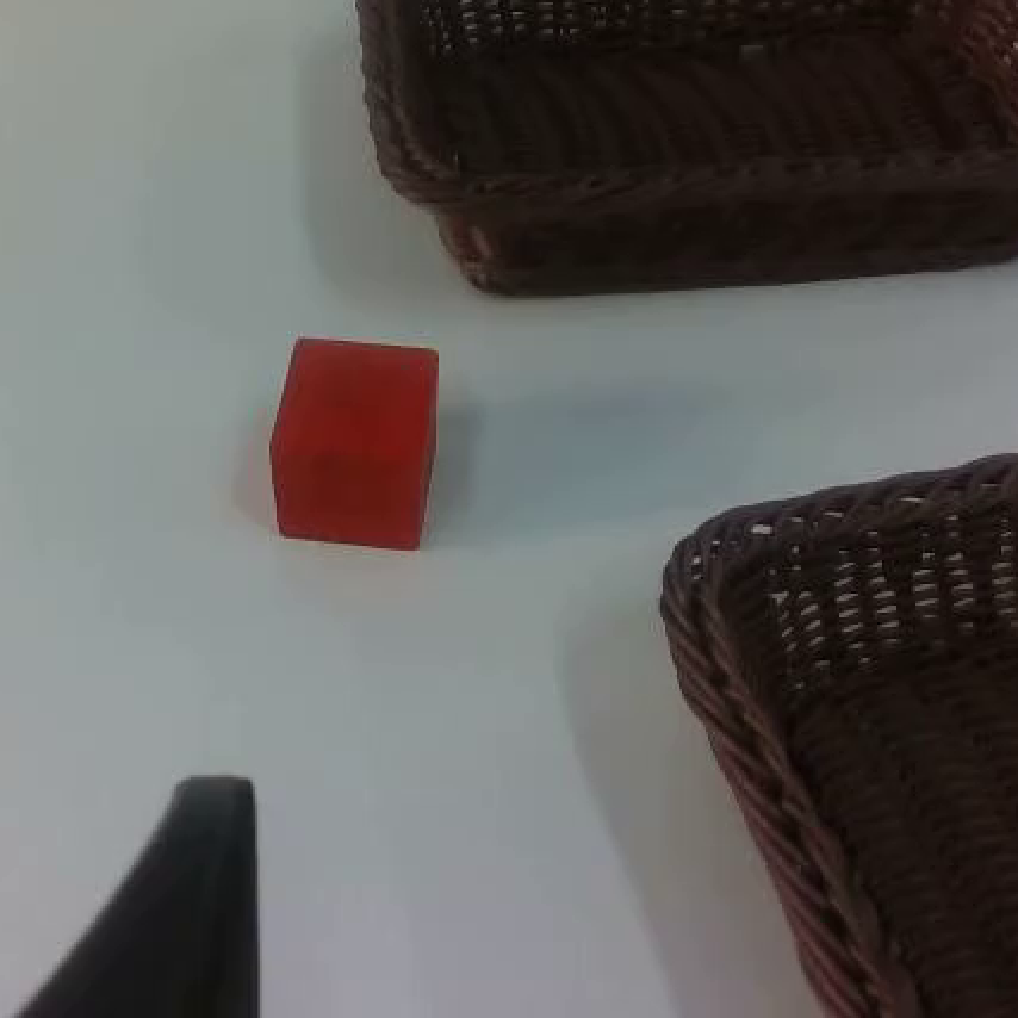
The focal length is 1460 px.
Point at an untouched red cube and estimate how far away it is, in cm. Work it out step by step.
Pixel: (354, 442)
Endpoints: (344, 543), (362, 341)
Size in pixels = sqrt((362 - 344)**2 + (543 - 341)**2) = 203 px
Physical size ~ 6.7 cm
Distance from the camera = focal length * physical size / size in pixels = 1460 * 6.7 / 203 = 48.2 cm
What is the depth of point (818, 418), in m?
0.516
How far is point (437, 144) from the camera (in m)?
0.571
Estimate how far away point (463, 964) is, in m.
0.398
